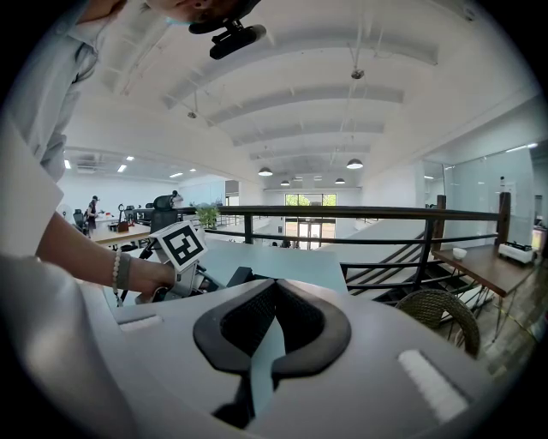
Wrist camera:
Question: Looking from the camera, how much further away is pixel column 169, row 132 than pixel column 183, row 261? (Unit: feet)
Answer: Approximately 8.4ft

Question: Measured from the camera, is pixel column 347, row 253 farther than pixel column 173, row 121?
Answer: No

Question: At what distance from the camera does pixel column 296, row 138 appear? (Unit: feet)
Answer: Approximately 14.2ft

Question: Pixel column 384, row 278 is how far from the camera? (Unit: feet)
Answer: Approximately 5.8ft

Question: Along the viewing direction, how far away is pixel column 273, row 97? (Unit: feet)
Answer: Approximately 8.5ft

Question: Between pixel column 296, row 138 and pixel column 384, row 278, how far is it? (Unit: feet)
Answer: Approximately 16.1ft

